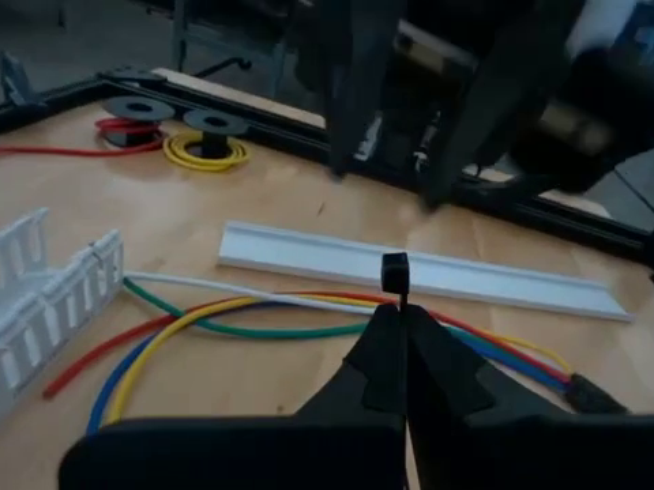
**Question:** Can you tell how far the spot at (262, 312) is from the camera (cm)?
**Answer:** Depth: 31.3 cm.

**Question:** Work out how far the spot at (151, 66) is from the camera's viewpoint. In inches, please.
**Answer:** I'd estimate 117.4 in.

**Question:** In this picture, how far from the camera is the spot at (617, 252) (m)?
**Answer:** That's 0.527 m.

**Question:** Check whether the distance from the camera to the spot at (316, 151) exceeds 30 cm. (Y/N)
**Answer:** Y.

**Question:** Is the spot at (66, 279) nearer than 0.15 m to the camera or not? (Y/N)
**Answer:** N.

